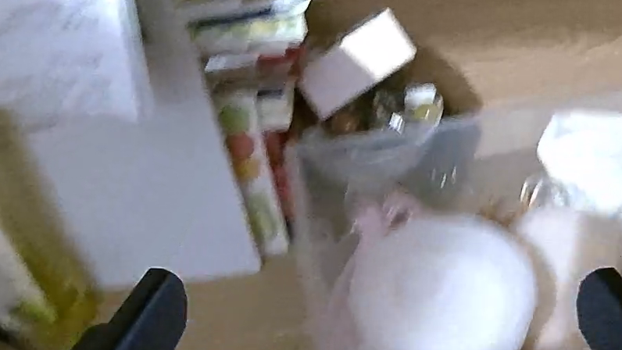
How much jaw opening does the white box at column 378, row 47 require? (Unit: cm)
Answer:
3.6 cm.
